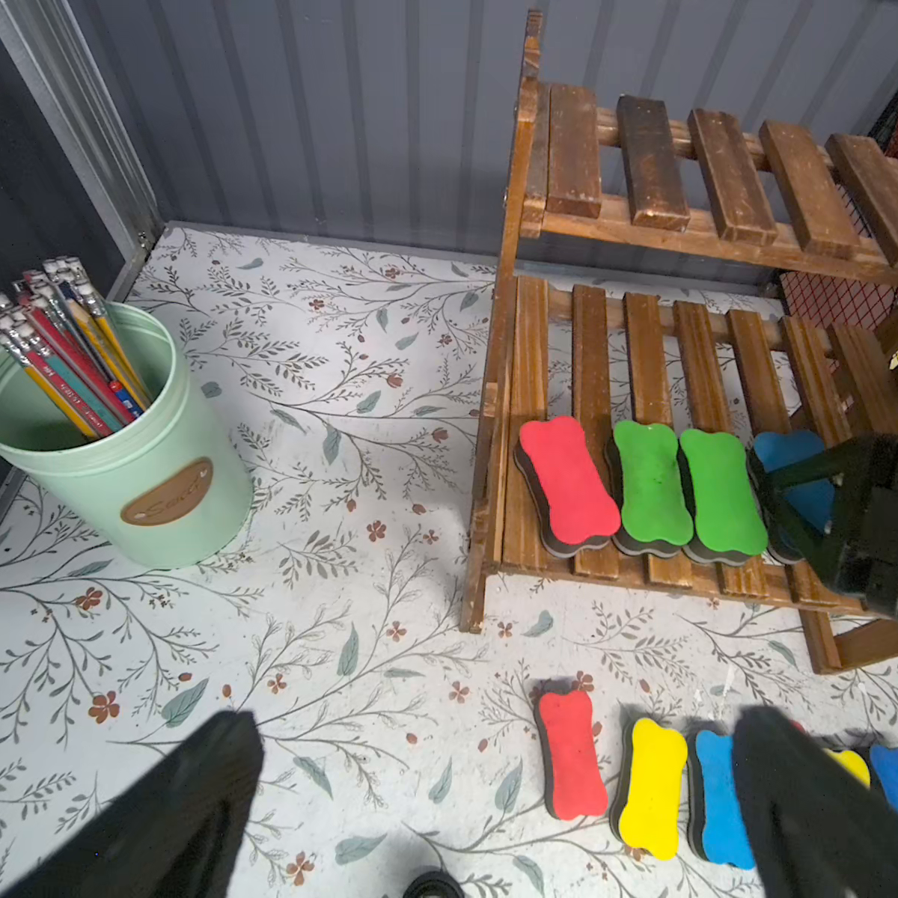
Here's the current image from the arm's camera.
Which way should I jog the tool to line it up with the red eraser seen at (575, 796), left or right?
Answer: Easy: right.
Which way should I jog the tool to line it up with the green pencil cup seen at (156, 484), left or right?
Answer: Easy: left.
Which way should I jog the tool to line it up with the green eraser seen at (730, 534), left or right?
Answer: Easy: right.
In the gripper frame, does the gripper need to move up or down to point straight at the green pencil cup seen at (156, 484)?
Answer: Shift down.
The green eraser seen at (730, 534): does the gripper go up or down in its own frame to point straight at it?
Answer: To aim directly at the green eraser seen at (730, 534), the end effector must shift, in its own frame, down.
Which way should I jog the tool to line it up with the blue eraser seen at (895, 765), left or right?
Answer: Easy: right.
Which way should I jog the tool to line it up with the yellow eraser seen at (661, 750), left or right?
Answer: Easy: right.
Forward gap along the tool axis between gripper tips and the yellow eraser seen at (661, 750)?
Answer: 0.16 m or so.
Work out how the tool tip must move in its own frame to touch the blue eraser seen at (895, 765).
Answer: Using the gripper's own axes, the move from the fingertips to the blue eraser seen at (895, 765) is 0.29 m to the right, 0.26 m down and 0.16 m forward.
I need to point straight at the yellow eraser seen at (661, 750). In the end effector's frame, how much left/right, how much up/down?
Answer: Shift 0.12 m to the right and 0.24 m down.
